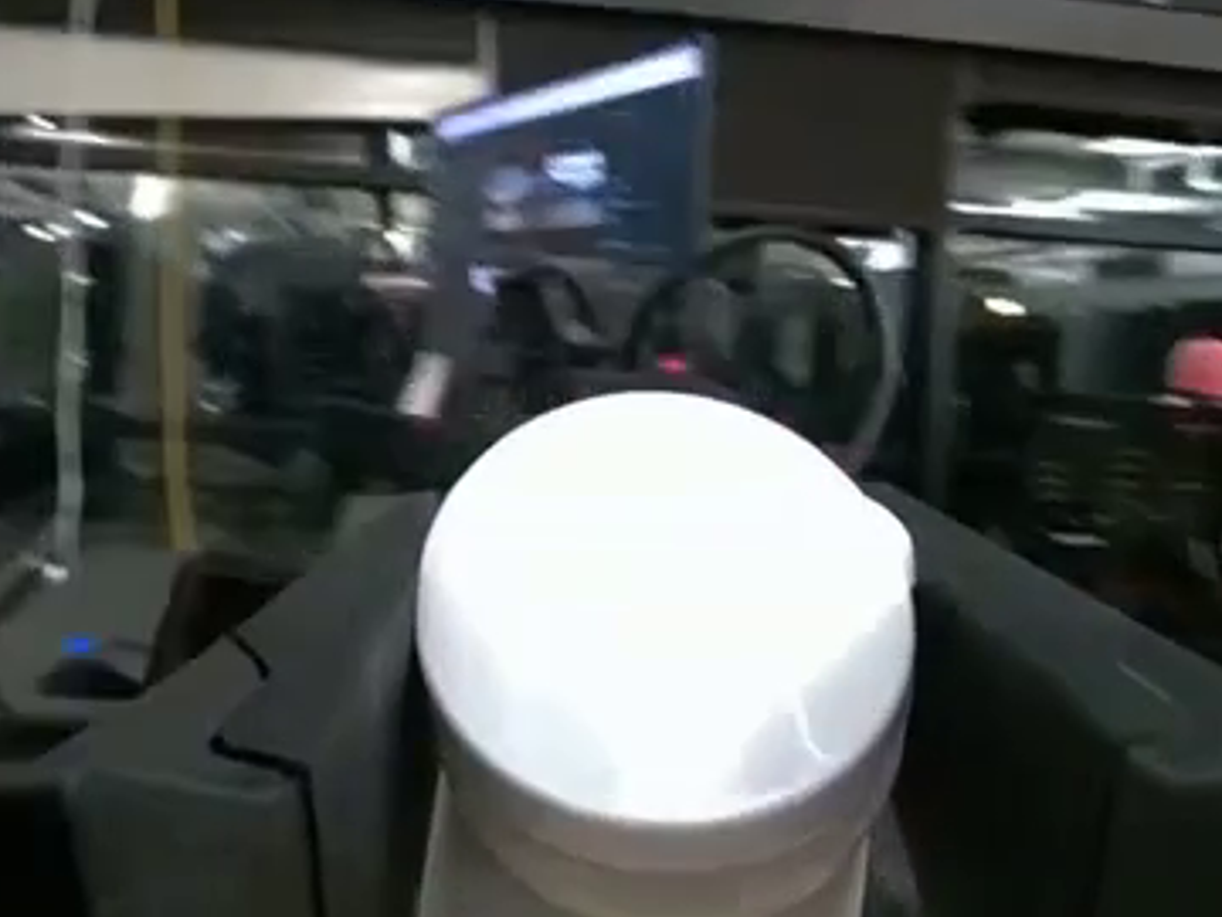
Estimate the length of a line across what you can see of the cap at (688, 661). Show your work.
Actual span ≈ 3.7 cm
Edges: (420, 649), (909, 671)
Apparent span = √((909 - 420)² + (671 - 649)²) = 489 px
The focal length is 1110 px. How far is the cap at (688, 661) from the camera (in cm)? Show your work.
Distance from the camera = focal length × actual span / apparent span = 1110 × 3.7 / 489 = 8.4 cm
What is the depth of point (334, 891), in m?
0.069
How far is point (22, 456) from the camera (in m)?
3.404
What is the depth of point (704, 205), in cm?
96.5
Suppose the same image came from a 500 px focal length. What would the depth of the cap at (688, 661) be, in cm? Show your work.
Distance from the camera = focal length × actual span / apparent span = 500 × 3.7 / 489 = 3.8 cm
